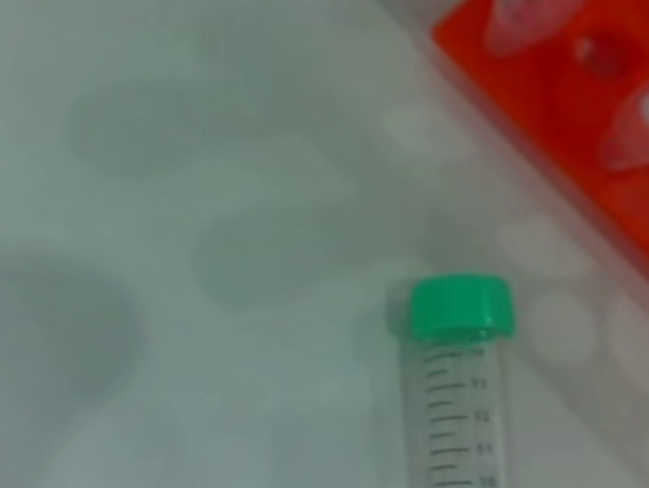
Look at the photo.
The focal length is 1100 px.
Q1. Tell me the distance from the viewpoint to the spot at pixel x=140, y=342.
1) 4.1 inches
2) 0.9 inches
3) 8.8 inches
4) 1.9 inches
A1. 3)

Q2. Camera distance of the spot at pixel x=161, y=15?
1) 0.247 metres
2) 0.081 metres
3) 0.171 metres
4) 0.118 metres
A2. 1)

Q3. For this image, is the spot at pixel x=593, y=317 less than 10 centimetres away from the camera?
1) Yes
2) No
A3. 2)

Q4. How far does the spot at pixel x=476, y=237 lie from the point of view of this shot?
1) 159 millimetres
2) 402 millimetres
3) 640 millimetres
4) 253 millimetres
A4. 4)

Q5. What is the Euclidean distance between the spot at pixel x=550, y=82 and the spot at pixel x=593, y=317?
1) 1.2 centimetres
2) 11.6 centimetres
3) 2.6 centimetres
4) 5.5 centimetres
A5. 4)

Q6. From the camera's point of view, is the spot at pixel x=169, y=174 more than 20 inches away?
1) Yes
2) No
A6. 2)

